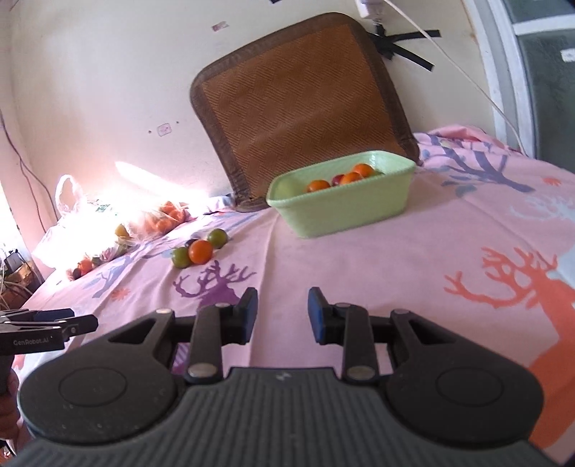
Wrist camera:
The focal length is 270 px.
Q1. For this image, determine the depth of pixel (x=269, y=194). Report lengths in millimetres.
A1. Pixel (x=269, y=194) sits 315 millimetres from the camera.

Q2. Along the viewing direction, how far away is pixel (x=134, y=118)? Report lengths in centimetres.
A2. Looking through the camera, pixel (x=134, y=118) is about 52.8 centimetres away.

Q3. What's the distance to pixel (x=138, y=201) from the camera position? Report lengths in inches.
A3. From where the picture was taken, pixel (x=138, y=201) is about 24.4 inches away.

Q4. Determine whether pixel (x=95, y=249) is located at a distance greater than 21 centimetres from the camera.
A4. Yes.

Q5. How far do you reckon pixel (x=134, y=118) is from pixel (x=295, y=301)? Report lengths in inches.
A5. Going straight from pixel (x=134, y=118) to pixel (x=295, y=301) covers 22.9 inches.

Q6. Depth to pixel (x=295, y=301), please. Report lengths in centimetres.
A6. Pixel (x=295, y=301) lies at roughly 20.9 centimetres from the camera.

